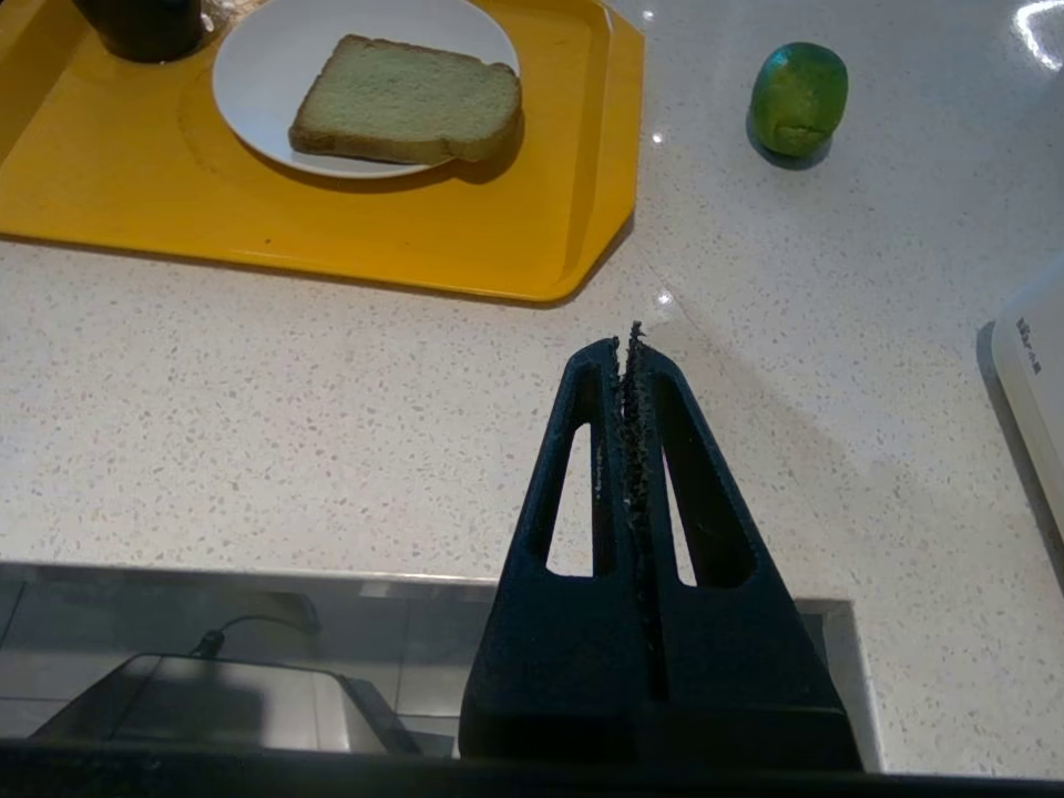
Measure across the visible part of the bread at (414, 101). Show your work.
Physical span ≈ 13.6 cm
Edges: (309, 91), (518, 112)
Apparent span = sqrt((518 - 309)^2 + (112 - 91)^2) = 210 px
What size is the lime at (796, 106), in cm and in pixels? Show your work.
Physical span ≈ 7.2 cm
Edges: (784, 155), (812, 44)
Apparent span = sqrt((812 - 784)^2 + (155 - 44)^2) = 114 px
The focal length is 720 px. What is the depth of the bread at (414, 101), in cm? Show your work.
Depth = focal length * physical span / apparent span = 720 * 13.6 / 210 = 46.6 cm
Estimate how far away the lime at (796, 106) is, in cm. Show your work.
Depth = focal length * physical span / apparent span = 720 * 7.2 / 114 = 45.5 cm
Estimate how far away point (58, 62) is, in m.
0.479
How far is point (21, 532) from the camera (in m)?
0.339
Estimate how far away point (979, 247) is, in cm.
48.3
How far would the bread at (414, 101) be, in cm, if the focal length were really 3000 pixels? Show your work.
Depth = focal length * physical span / apparent span = 3000 * 13.6 / 210 = 194.3 cm
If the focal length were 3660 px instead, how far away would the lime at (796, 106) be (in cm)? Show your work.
Depth = focal length * physical span / apparent span = 3660 * 7.2 / 114 = 231.2 cm
